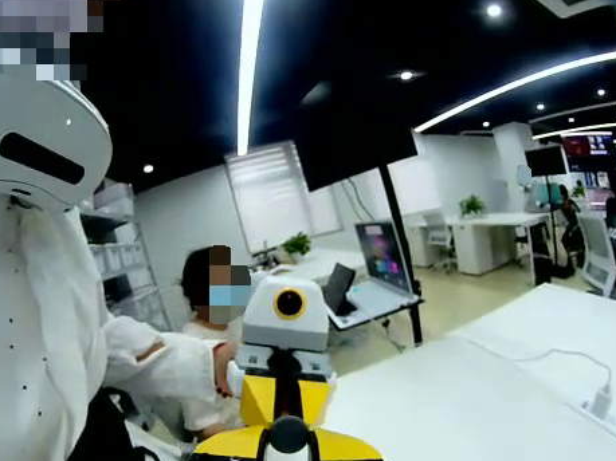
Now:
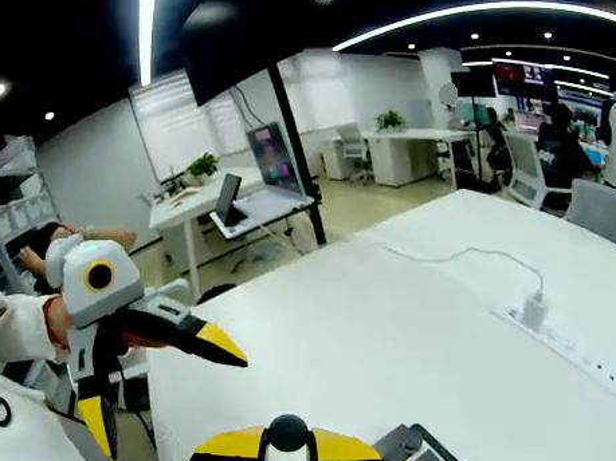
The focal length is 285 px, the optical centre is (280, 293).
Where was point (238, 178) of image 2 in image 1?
[350, 271]
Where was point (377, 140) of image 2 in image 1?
[461, 226]
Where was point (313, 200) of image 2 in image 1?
[417, 298]
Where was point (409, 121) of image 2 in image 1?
[488, 204]
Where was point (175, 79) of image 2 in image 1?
[270, 152]
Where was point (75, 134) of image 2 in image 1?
[170, 192]
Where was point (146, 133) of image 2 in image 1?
[240, 202]
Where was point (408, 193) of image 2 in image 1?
[489, 281]
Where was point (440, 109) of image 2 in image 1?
[517, 190]
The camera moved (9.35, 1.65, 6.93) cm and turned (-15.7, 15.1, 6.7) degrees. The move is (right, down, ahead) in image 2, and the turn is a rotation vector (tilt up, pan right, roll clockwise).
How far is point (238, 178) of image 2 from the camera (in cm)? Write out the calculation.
Same point in image 1: (350, 271)
Lens distortion: too large to triangulate
Estimated depth ≈ 75.3 cm
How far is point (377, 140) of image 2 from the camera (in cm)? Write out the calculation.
Same point in image 1: (461, 226)
Lens distortion: too large to triangulate
Estimated depth ≈ 329.1 cm
